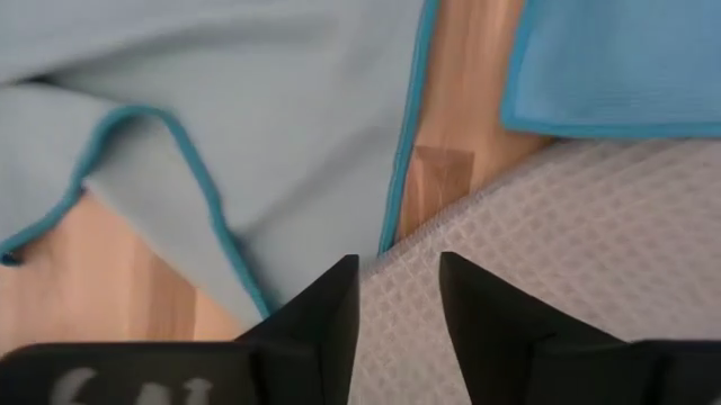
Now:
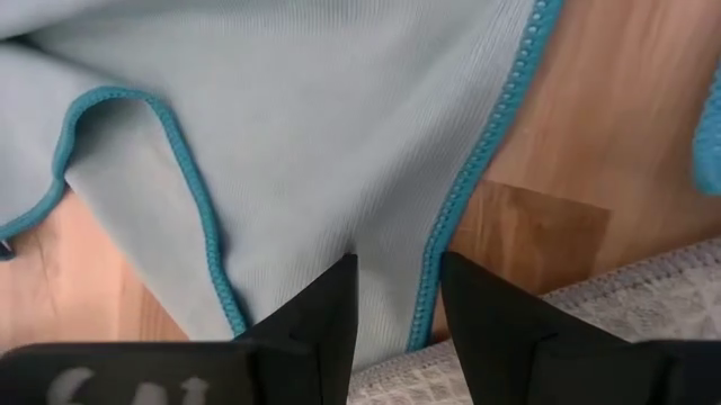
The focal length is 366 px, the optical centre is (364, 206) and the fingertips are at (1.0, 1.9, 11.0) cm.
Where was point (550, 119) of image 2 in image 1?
[439, 94]
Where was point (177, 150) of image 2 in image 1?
[184, 150]
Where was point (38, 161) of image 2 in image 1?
[54, 176]
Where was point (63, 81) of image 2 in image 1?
[85, 106]
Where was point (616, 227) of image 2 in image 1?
[478, 161]
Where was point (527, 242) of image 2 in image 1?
[431, 180]
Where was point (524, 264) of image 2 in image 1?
[431, 195]
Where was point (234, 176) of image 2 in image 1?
[227, 166]
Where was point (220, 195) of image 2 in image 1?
[220, 181]
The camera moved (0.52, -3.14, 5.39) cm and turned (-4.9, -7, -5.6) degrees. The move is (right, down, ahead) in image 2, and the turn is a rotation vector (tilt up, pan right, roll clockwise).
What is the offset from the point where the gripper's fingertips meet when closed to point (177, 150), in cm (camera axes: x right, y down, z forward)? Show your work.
Match in image 1: (184, 150)
Lens distortion: small
Without the rotation = (184, 150) rotated by (4.9, 7, 5.6) degrees = (241, 106)
Disparity in x = 241 - 177 = 64 px
Pixels from centre = 241 - 364 = -123 px
Depth = (focal length * move right - pixels from centre * move ahead) / disparity = (366 * 0.52 - (-123) * 5.39) / 64 = (190.32 - (-662.97)) / 64 = 853.29 / 64 = 13.3 cm
Right of the camera = (x - centre x) * depth / focal length = (177 - 364) * 13.3 / 366 = -6.8 cm
Down from the camera = (y - centre y) * depth / focal length = (150 - 206) * 13.3 / 366 = -2.0 cm
From the fingertips = (right, down, depth) - fingertips = (-6.8, -2.0, 13.3) - (1.0, 1.9, 11.0) = (-7.8, -3.9, 2.3) cm
Would the fingertips close on that exact spot? no
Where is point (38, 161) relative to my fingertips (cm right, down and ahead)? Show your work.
Match in image 1: (54, 176)
Lens distortion: small
Without the rotation = (54, 176) rotated by (4.9, 7, 5.6) degrees = (126, 122)
Disparity in x = 126 - 38 = 88 px
Pixels from centre = 126 - 364 = -238 px
Depth = (focal length * move right - pixels from centre * move ahead) / disparity = (366 * 0.52 - (-238) * 5.39) / 88 = (190.32 - (-1282.82)) / 88 = 1473.14 / 88 = 16.7 cm
Right of the camera = (x - centre x) * depth / focal length = (38 - 364) * 16.7 / 366 = -14.9 cm
Down from the camera = (y - centre y) * depth / focal length = (161 - 206) * 16.7 / 366 = -2.1 cm
From the fingertips = (right, down, depth) - fingertips = (-14.9, -2.1, 16.7) - (1.0, 1.9, 11.0) = (-15.9, -4.0, 5.7) cm
Would the fingertips close on that exact spot? no
